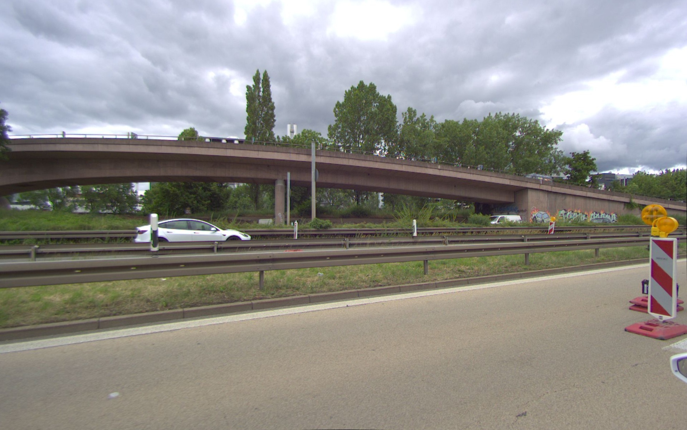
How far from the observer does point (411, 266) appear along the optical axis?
9.38 m

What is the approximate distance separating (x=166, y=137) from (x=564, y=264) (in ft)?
110

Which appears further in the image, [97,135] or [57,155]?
[57,155]

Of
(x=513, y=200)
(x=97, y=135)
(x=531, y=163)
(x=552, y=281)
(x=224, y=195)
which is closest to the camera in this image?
(x=552, y=281)

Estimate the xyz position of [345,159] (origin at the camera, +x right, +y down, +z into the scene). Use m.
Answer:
(-0.12, -5.61, 35.82)

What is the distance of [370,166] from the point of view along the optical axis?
38.0m

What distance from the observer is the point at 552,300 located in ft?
21.3

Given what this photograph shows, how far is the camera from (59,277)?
473 cm

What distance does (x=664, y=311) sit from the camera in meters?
4.89

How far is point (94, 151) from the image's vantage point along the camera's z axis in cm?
3463

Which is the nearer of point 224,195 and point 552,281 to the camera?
point 552,281

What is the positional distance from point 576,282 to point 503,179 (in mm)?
37945

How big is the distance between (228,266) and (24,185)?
48.4 metres

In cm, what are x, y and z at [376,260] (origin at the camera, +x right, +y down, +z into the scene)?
(66, 89, 752)

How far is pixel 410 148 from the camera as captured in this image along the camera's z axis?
5689 cm

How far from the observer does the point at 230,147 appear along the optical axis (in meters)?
33.5

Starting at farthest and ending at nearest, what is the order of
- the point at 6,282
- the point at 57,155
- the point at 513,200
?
1. the point at 513,200
2. the point at 57,155
3. the point at 6,282

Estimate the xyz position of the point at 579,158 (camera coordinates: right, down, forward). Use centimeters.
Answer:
(4344, -1048, 6567)

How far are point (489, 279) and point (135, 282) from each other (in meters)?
7.54

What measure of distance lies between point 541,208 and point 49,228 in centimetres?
4916

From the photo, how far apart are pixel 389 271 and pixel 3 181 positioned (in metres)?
48.3

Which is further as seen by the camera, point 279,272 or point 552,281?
point 552,281

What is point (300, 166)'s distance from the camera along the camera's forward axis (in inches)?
1464
